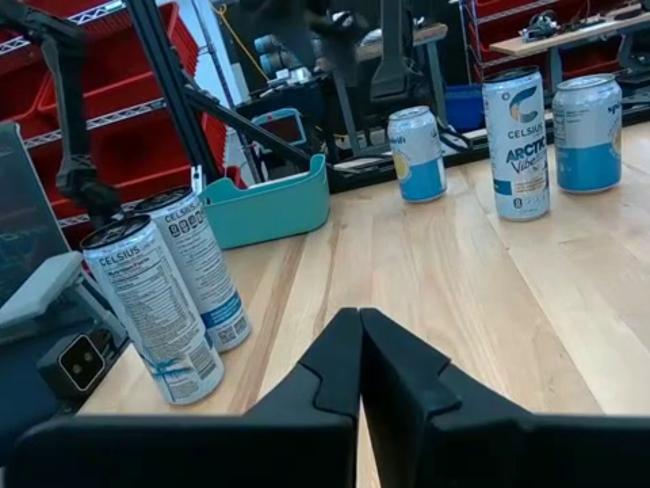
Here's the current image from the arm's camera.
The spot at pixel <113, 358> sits 0.469 metres from the camera.
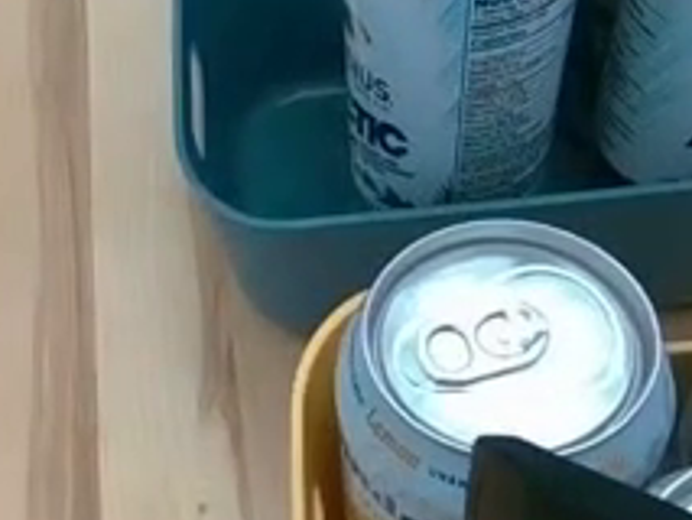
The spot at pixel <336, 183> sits 0.396 metres from the camera.
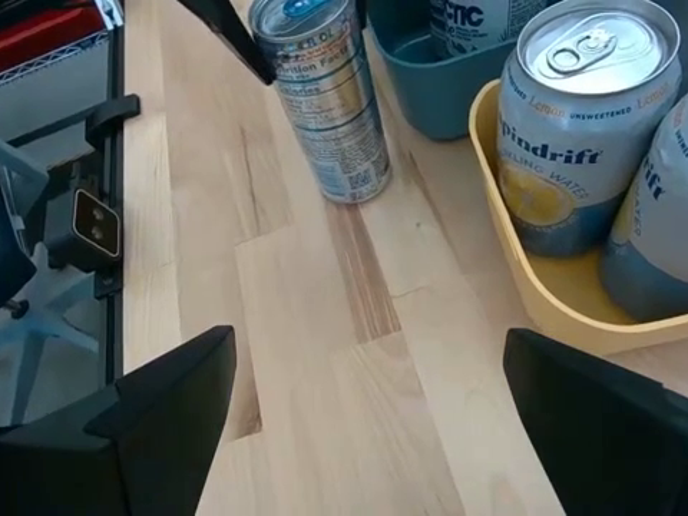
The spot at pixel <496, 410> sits 0.242 metres from the camera.
